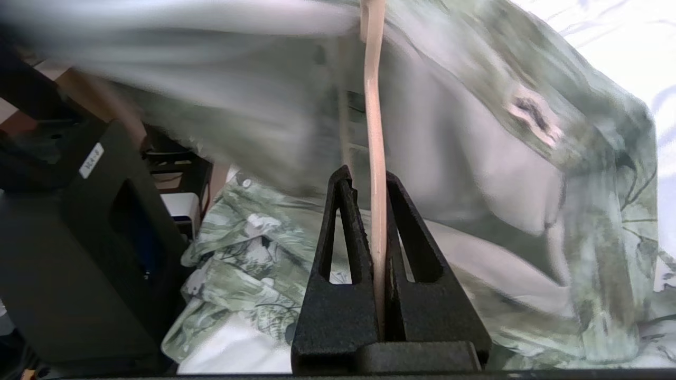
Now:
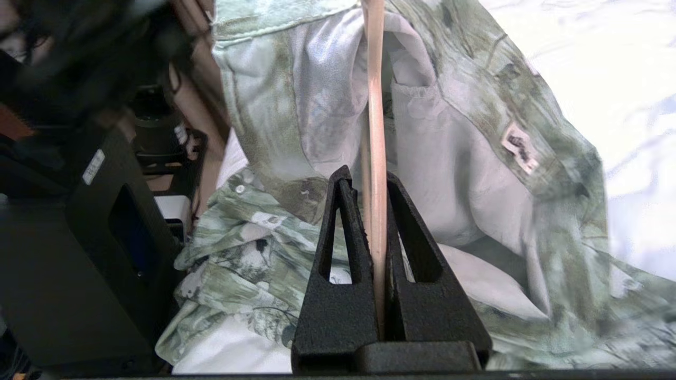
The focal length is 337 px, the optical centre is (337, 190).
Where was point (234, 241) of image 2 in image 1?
[239, 237]
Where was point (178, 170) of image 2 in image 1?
[187, 168]
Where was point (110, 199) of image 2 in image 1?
[110, 194]
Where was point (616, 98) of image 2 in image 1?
[645, 77]
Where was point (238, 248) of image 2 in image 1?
[244, 244]
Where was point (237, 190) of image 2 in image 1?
[244, 184]
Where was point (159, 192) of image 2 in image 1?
[168, 190]
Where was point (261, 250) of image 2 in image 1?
[266, 246]
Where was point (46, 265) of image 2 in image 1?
[45, 261]
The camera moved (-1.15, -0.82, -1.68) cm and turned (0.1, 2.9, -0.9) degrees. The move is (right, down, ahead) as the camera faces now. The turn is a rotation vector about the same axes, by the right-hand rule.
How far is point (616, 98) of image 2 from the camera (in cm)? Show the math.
In image 1: (645, 77)
Lens distortion: too large to triangulate
Estimated depth ≈ 39.8 cm
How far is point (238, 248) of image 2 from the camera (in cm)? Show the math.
In image 1: (244, 244)
Lens distortion: small
With the camera's turn undone = (244, 244) rotated by (-0.1, -2.9, 0.9) degrees = (224, 244)
Shift in x = 224 - 238 = -14 px
Pixels from centre = 224 - 337 = -113 px
Depth = (focal length × move right - pixels from centre × move ahead) / shift = (337 × (-1.15) - (-113) × (-1.68)) / (-14) = (-387.55 - 189.84) / (-14) = -577.39 / (-14) = 41.2 cm
